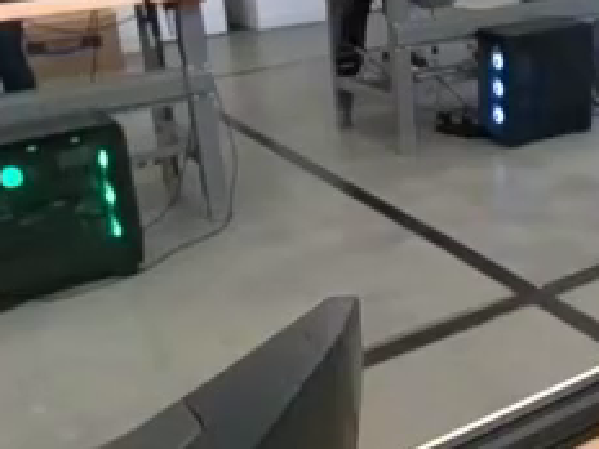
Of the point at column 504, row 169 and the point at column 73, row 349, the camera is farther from the point at column 504, row 169.
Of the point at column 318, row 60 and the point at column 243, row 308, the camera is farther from the point at column 318, row 60.
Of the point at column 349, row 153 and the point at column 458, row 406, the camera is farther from the point at column 349, row 153.
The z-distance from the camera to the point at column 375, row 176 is 3.32 m.
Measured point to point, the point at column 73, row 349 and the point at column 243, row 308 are 0.45 m apart.
